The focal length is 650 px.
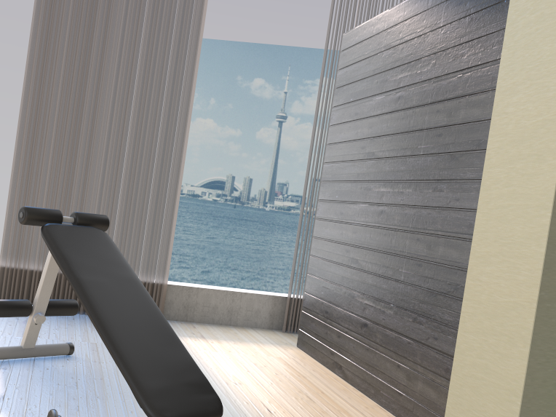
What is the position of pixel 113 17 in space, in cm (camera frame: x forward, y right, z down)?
(438, -111, -128)

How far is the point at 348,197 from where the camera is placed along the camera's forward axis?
394 cm

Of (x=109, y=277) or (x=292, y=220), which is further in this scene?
(x=292, y=220)

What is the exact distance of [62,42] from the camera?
4289 mm

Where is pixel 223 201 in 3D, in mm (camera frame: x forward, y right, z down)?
(34875, -2934, -388)

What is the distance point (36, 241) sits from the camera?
14.1ft

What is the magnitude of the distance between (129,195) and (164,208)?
274 mm

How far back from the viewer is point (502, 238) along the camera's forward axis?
116 centimetres

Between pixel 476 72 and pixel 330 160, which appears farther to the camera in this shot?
pixel 330 160

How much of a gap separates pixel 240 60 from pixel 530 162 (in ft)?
114

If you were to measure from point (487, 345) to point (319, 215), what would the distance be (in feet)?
10.5

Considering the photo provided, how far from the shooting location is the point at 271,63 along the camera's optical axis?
1364 inches

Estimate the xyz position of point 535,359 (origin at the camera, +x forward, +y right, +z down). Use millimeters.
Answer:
(1055, 421, 247)

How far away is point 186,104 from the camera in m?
4.57

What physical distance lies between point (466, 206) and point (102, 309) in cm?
157

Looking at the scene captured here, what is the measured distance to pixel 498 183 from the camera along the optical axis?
119 cm

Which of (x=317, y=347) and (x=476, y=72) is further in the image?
(x=317, y=347)

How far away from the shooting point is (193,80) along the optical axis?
4554 millimetres

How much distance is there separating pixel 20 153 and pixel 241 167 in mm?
30559

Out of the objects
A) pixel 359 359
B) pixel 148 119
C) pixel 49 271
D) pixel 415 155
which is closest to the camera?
pixel 49 271

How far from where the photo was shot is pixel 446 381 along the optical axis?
272 cm

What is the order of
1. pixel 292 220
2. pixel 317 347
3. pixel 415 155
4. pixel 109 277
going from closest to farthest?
1. pixel 109 277
2. pixel 415 155
3. pixel 317 347
4. pixel 292 220

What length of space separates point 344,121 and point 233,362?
1661mm
